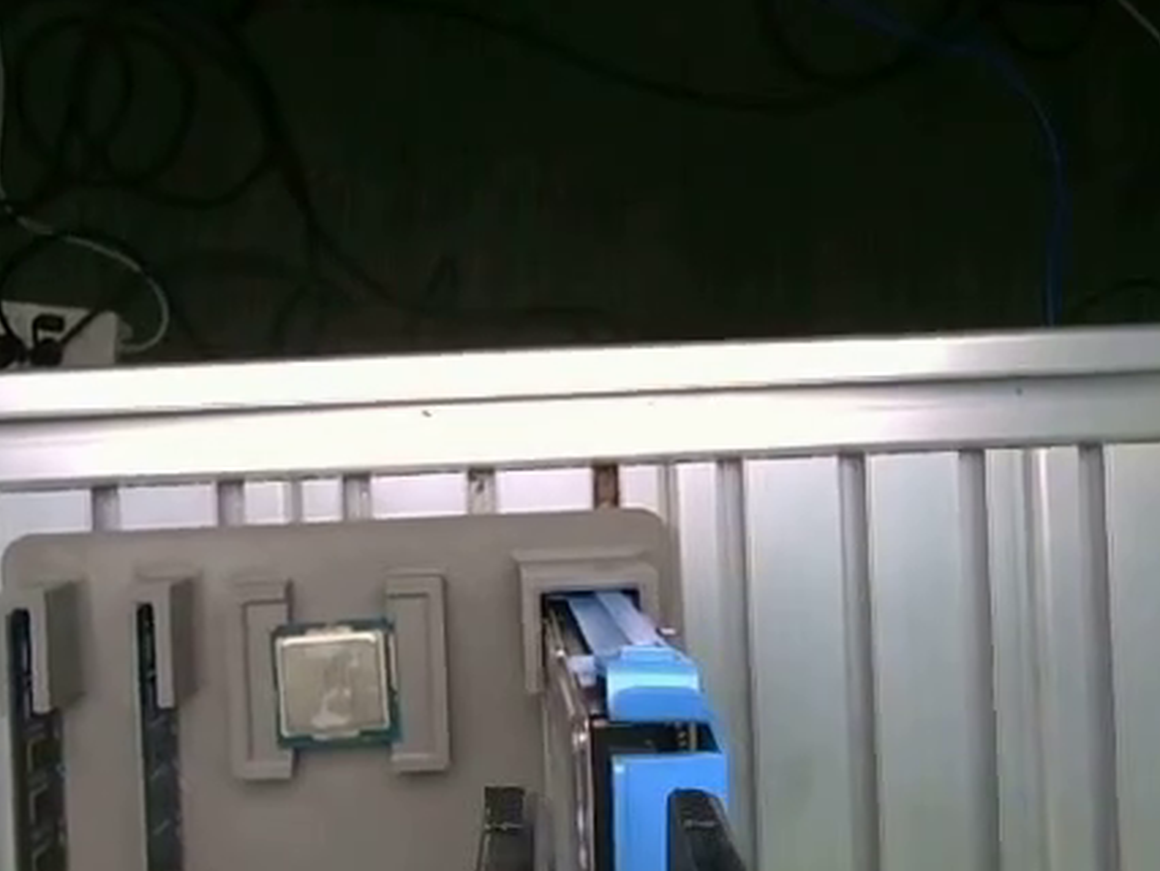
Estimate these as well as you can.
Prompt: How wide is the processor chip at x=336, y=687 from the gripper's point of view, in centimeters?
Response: Best guess: 3.7 cm.

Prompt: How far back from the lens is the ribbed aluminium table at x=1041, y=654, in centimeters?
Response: I'd say 35.1 cm.

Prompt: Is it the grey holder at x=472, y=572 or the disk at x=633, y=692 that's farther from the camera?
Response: Probably the grey holder.

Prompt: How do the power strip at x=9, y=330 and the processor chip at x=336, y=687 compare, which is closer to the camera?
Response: That's the processor chip.

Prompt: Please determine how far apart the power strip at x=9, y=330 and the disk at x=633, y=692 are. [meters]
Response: ~1.135 m

